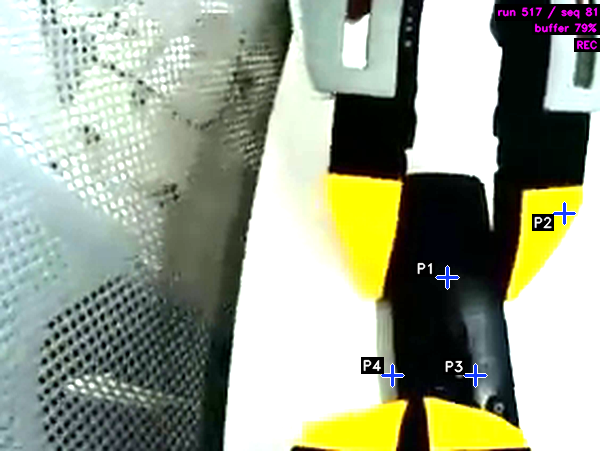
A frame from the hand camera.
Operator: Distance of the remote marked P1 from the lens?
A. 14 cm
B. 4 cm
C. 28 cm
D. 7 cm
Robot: A.
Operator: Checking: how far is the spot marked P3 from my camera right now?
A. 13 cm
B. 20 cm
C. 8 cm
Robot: A.
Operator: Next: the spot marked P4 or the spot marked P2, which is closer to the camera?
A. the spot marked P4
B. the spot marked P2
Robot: B.
